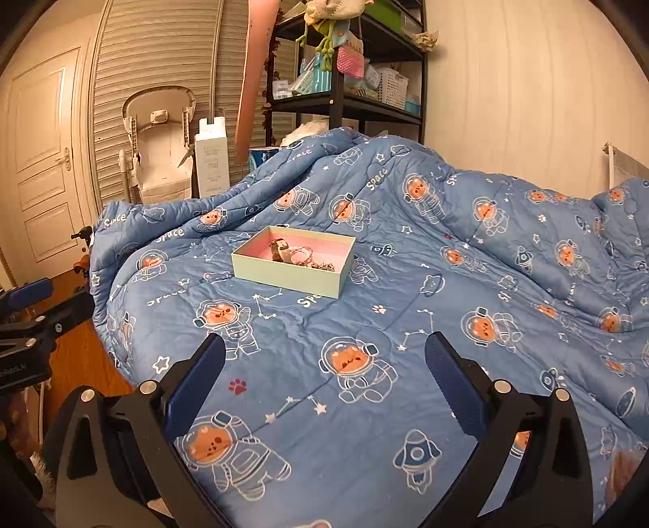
1. Taking depth into account, what's the distance between the tan-strapped wristwatch near (280, 250) and the spot at (178, 400)?
Roughly 39.9 centimeters
2. Could you estimate how far the tan-strapped wristwatch near (280, 250) is from the camera?
Roughly 45.6 centimeters
3. Estimate the true distance between the spot at (130, 354) and the spot at (372, 185).
Roughly 63.1 centimeters
4. Distance of the spot at (405, 290) from the lens?
Roughly 43.0 centimeters
